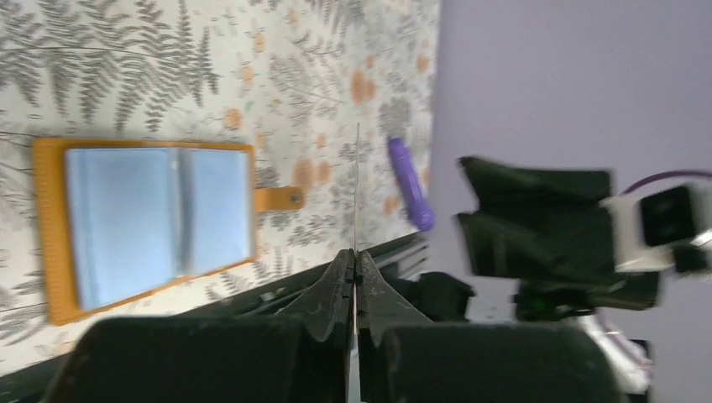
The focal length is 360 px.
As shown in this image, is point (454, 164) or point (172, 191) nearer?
point (172, 191)

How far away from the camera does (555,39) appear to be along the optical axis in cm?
72.5

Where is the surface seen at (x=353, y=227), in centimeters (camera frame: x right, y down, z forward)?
(-0.7, 3.1, 52.3)

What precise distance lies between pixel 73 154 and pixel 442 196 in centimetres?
74.2

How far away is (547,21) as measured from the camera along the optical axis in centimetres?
72.9

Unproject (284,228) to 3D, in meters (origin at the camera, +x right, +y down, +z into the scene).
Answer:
(-0.077, 0.024, 0.380)

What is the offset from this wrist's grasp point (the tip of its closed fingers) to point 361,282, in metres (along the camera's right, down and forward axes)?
(0.003, 0.002, -0.050)

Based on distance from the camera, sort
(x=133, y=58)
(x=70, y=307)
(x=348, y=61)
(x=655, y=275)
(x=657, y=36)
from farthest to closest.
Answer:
(x=657, y=36) → (x=348, y=61) → (x=655, y=275) → (x=133, y=58) → (x=70, y=307)

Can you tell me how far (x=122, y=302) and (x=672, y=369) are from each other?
904 mm

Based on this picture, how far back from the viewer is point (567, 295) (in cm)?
36.2

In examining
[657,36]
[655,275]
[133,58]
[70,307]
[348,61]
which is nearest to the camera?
[70,307]

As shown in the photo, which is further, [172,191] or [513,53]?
[513,53]

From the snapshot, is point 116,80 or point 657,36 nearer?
point 116,80

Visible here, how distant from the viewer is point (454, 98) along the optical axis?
2.691 feet

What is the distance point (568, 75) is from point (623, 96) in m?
0.104

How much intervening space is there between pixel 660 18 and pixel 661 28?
18mm

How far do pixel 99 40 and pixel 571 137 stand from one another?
776mm

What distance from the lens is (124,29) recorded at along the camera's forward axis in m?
0.219

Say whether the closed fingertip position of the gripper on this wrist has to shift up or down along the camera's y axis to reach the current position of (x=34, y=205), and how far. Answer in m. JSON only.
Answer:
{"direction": "up", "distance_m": 0.019}

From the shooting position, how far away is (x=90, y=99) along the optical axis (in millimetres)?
206

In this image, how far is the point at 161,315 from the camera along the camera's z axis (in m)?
0.258

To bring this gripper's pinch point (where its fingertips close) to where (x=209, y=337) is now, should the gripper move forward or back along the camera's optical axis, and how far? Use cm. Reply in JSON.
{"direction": "back", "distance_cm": 11.7}

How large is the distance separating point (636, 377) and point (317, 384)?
0.576 m

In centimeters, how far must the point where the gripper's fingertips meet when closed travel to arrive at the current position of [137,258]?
16.3

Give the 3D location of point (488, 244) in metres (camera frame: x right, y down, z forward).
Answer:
(0.095, 0.028, 0.261)

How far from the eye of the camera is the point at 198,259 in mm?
274

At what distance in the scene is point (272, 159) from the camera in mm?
351
